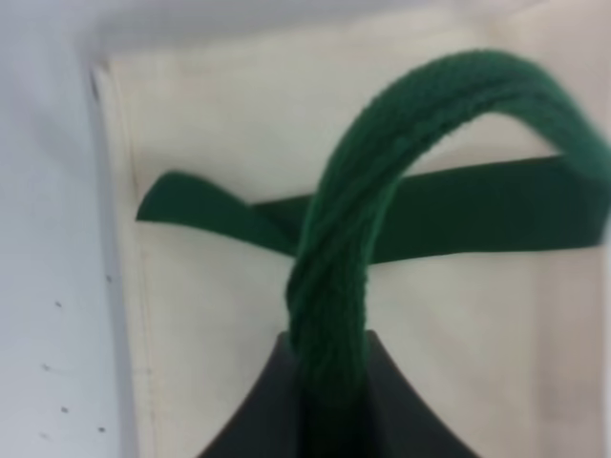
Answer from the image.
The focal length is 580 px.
(1) From pixel [125, 425], how far is pixel [28, 308]?
[A] 16.2 cm [B] 4.8 cm [C] 8.8 cm
Solution: [C] 8.8 cm
(2) Let me check the distance from pixel [307, 134] to pixel [234, 318].
[A] 4.0 cm [B] 11.3 cm [C] 6.7 cm
Solution: [B] 11.3 cm
(3) Depth of pixel [164, 23] from the viewer?
[A] 10.5 cm [B] 32.9 cm [C] 18.6 cm
Solution: [B] 32.9 cm
(4) How far is pixel [125, 425] from where the picture was taken?
[A] 138.9 cm [B] 279.2 cm [C] 69.1 cm [D] 34.4 cm
Solution: [D] 34.4 cm
(5) How far does the camera sit from pixel [485, 158]?
[A] 30.9 cm [B] 19.1 cm
Solution: [A] 30.9 cm
(6) Along the viewing direction, how far away is pixel [414, 366]?
[A] 32.4 cm [B] 8.2 cm [C] 4.1 cm [D] 16.3 cm
Solution: [A] 32.4 cm
